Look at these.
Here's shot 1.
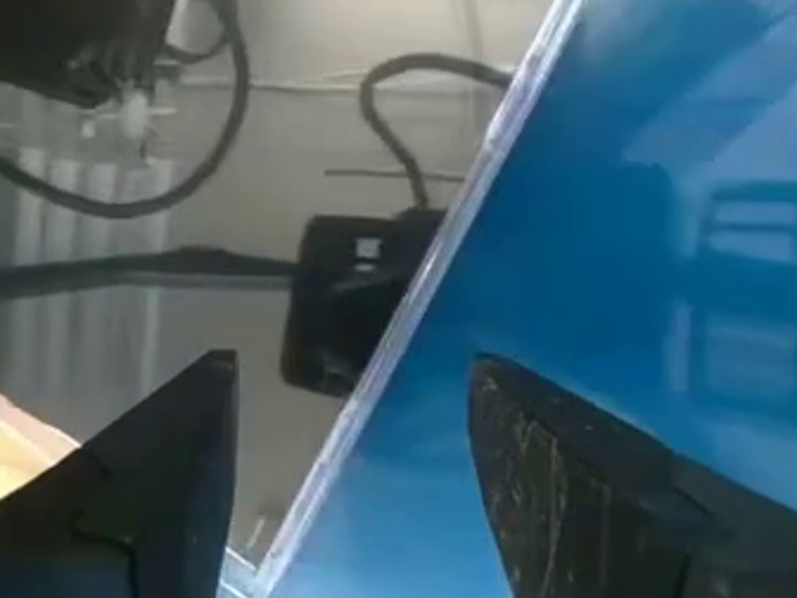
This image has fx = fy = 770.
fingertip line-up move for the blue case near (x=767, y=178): right 6.3 cm, up 2.5 cm
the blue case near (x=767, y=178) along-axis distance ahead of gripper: 1.8 cm
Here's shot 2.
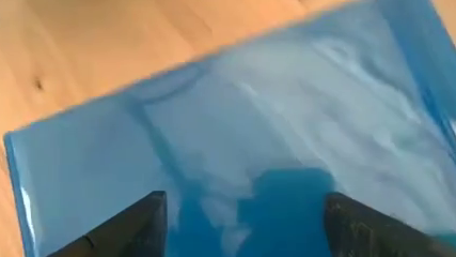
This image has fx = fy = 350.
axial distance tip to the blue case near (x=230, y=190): 2.7 cm
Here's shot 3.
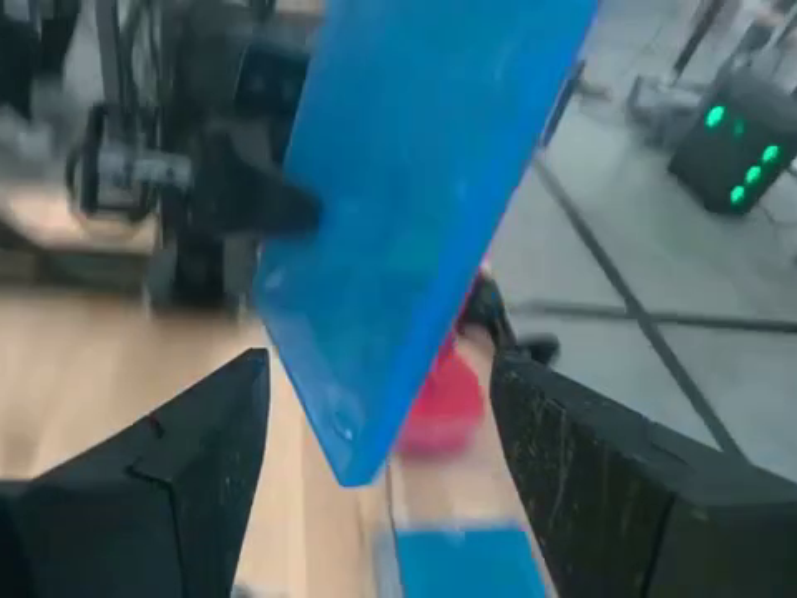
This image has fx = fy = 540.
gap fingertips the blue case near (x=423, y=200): 7.5 cm
